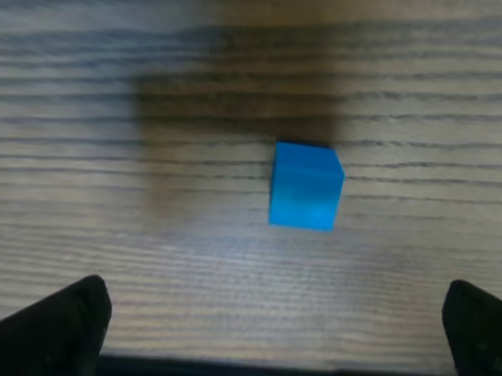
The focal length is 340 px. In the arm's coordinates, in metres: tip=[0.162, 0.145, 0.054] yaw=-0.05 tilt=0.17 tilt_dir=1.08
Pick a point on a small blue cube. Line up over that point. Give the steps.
Small blue cube: at (305, 201)
Going straight down, the gripper lands at: (277, 215)
Offset right in the picture ~ 0.012 m
Offset up in the picture ~ 0.006 m
Picture right, in the arm's axes = (cos(yaw), sin(yaw)) = (cos(-0.05), sin(-0.05)) = (0.999, -0.050)
Picture up, in the arm's axes = (-sin(yaw), cos(yaw)) = (0.050, 0.999)
Move = offset right * picture right + offset up * picture up = 0.012 * (0.999, -0.050) + 0.006 * (0.050, 0.999) = (0.012, 0.005) m
Goal = tip + move = (0.162, 0.145) + (0.012, 0.005) = (0.174, 0.150) m
Distance to move = sqrt(0.012**2 + 0.005**2) = 0.013 m
Already lined up (within 0.02 m)? 0.013 < 0.02, so yes
